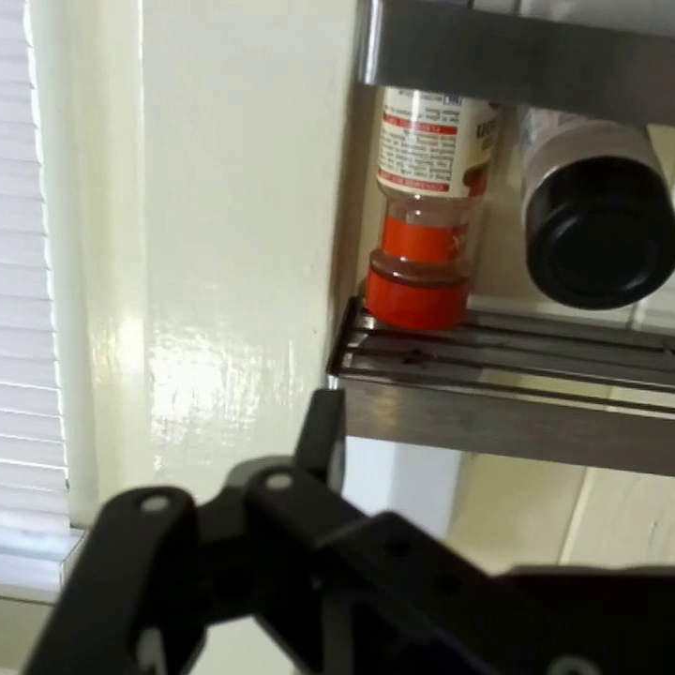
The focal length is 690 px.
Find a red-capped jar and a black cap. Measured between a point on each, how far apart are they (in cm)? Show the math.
Red-capped jar: at (436, 125), depth: about 24.6 cm
Black cap: at (603, 226), depth: about 19.1 cm
Offset across the image: about 6.3 cm
Depth offset = 24.6 - 19.1 = 5.5 cm
Distance = sqrt(offset across the image^2 + depth offset^2) = sqrt(6.3^2 + 5.5^2) = 8.4 cm
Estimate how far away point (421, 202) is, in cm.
26.3
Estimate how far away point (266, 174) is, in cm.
28.5
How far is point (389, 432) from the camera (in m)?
0.262
